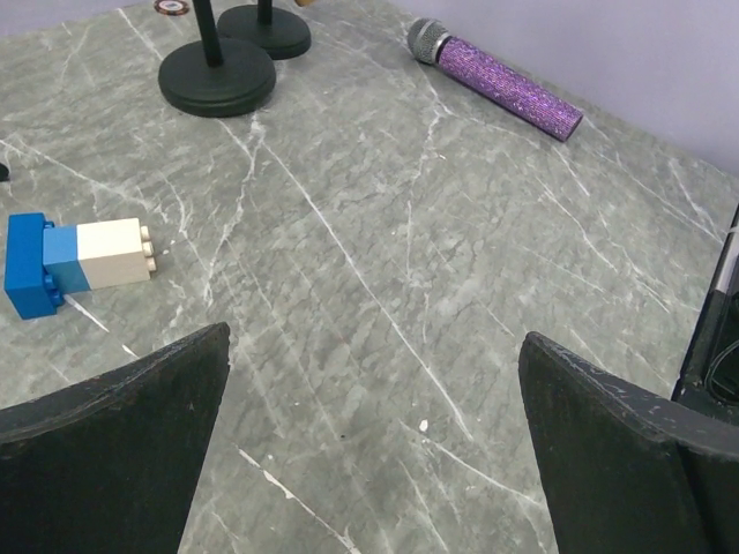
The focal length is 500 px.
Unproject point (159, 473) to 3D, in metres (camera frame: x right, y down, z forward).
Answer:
(-0.045, 0.042, 0.108)

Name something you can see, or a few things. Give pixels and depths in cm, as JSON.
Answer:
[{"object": "purple microphone", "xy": [497, 88], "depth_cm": 57.6}]

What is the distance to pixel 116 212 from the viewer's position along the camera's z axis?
39.7 cm

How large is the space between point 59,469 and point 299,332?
0.901 feet

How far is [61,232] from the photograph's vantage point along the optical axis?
336 millimetres

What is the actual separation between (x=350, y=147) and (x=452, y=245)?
0.498ft

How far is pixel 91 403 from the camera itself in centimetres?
8.8

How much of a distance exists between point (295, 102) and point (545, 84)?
13.48 inches

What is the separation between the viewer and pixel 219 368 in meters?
0.14

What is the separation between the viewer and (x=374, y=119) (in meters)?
0.53

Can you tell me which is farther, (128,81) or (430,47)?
(430,47)

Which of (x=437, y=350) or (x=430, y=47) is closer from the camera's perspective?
(x=437, y=350)

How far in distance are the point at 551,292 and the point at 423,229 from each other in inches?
4.76

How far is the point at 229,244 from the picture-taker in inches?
15.48

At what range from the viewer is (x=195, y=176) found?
437 millimetres

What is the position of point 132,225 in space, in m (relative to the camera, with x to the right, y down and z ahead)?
(-0.162, -0.035, 0.348)

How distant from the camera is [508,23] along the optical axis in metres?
0.68
